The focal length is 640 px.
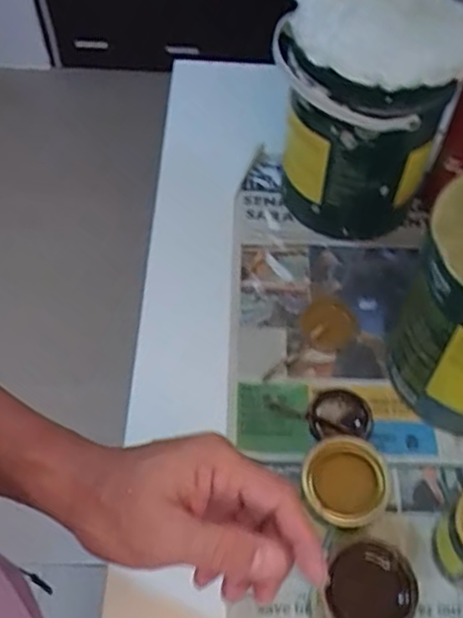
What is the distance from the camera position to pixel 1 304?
191.3 centimetres

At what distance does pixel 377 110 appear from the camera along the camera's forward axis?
1.775 feet

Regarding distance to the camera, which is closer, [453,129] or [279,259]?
[453,129]

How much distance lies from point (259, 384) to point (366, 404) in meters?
0.105

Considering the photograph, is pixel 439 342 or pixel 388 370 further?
pixel 388 370

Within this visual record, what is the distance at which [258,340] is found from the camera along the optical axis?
0.656 m

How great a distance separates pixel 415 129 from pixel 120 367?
1.400 metres

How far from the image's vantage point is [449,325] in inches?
19.38

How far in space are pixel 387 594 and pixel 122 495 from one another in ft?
0.779

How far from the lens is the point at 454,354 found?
51.0 centimetres

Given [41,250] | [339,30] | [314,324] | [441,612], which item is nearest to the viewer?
[441,612]

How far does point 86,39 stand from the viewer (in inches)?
66.83

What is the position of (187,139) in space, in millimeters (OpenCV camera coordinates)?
(-71, -272, 1037)

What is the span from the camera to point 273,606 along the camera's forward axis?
520mm

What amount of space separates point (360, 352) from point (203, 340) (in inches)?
22.10

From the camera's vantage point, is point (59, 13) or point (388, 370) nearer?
point (388, 370)

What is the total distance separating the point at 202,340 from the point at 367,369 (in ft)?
1.874

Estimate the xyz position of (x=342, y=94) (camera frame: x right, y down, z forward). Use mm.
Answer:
(93, -181, 536)

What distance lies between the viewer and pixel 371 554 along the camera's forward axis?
1.555 ft

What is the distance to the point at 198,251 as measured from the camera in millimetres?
1067

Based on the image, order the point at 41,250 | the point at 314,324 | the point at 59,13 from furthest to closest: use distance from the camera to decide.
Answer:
the point at 41,250
the point at 59,13
the point at 314,324

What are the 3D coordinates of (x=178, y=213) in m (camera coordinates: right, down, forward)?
(-0.089, -0.162, 1.094)

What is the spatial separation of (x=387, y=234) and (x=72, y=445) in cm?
47.1
